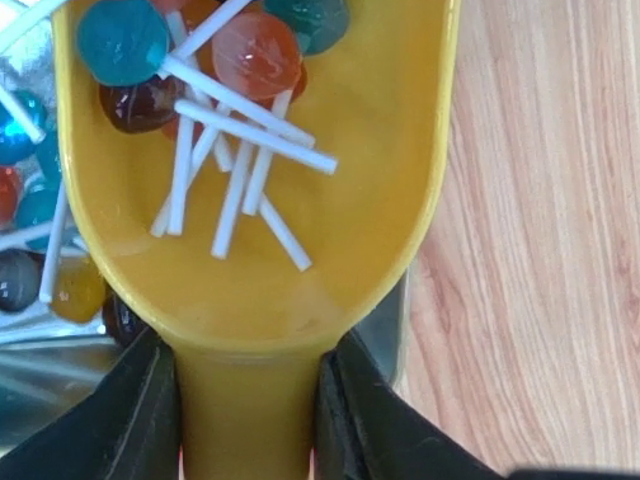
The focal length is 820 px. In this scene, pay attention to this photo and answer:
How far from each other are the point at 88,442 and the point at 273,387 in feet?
0.119

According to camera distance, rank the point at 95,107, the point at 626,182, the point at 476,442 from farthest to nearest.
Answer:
the point at 476,442 → the point at 626,182 → the point at 95,107

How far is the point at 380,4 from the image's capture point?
12.3cm

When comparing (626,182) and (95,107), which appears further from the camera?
(626,182)

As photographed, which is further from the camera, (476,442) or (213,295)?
(476,442)

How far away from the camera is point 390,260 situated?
12.3cm

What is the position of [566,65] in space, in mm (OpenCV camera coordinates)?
(82, -59, 285)

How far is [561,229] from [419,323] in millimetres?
63

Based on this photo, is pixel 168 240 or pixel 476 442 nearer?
pixel 168 240

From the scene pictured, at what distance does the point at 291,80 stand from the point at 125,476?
0.066 metres

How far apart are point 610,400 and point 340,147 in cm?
26.6

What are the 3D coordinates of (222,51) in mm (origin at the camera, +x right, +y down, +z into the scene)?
(-15, -28, 120)

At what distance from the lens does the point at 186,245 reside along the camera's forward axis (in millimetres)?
125

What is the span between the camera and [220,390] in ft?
0.391

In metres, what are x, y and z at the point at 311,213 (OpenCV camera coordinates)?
(-0.002, -0.004, 0.129)

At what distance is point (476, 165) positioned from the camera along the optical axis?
28.7 centimetres

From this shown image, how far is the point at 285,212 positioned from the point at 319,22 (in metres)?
0.029

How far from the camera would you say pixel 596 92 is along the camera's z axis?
0.293m

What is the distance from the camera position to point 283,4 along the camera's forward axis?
123 millimetres

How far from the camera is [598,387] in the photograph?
13.67 inches

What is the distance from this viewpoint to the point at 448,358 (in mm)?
314

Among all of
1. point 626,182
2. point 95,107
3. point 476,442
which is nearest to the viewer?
point 95,107
